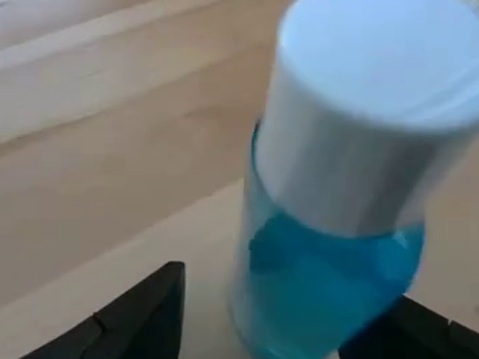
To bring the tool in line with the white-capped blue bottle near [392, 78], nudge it right.
